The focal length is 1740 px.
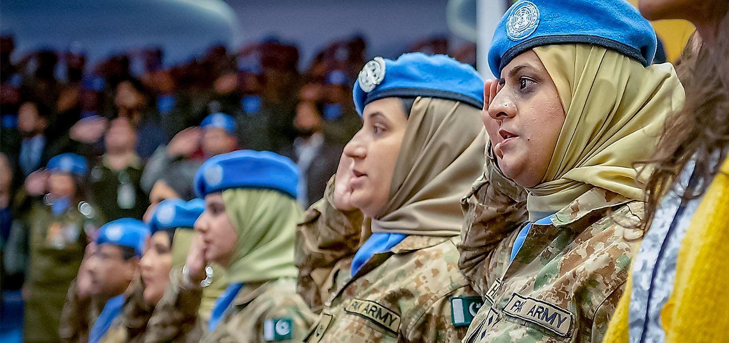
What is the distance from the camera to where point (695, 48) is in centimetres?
342

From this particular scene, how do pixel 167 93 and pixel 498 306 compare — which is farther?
pixel 167 93

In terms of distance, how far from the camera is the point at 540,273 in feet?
9.20

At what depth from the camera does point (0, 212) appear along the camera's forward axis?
11070mm

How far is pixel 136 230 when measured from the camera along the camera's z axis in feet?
27.7

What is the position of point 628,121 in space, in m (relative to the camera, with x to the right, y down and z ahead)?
(0.45, -0.09, 2.98)

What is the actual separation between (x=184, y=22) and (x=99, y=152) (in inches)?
39.5

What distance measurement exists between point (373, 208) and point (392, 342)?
58 centimetres

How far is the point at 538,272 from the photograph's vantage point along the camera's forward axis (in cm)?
286

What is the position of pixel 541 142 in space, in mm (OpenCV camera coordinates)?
(306, -50, 3016)

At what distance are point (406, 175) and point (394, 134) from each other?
11cm

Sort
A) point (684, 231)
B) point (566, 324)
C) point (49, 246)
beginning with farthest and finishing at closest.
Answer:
1. point (49, 246)
2. point (566, 324)
3. point (684, 231)

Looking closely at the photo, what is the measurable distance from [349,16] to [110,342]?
107 inches

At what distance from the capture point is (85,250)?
31.7 ft

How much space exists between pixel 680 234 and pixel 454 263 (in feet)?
6.88

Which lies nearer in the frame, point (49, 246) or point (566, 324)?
point (566, 324)

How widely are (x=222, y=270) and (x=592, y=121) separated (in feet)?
12.5

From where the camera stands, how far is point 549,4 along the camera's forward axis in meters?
3.20

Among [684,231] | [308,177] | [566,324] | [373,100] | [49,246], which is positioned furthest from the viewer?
[49,246]

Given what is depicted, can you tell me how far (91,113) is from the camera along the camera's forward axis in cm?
1131

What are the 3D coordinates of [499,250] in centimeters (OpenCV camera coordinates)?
(27, 16, 347)

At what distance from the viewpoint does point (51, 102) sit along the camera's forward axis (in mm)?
11664
